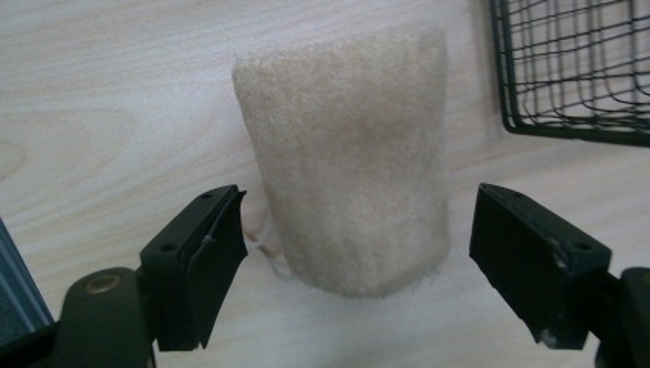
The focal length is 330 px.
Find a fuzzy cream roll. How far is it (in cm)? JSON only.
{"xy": [342, 98], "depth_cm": 8.3}
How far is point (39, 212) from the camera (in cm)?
14.7
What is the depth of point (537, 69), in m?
0.146
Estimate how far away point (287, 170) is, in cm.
9.3
